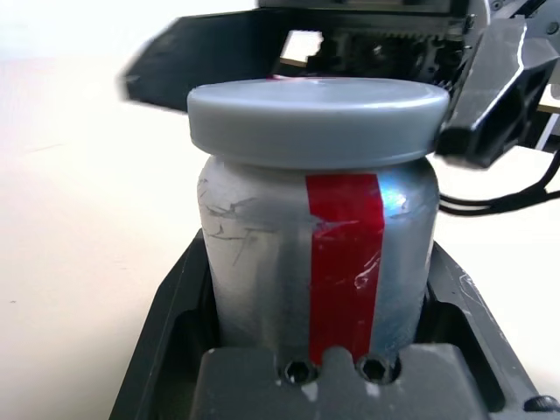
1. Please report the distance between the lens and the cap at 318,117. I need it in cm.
7.0 cm
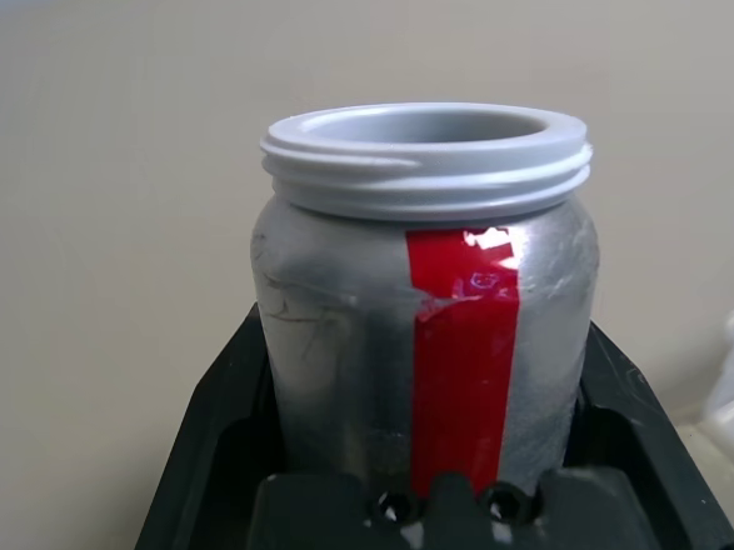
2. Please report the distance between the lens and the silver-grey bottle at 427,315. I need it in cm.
6.3 cm
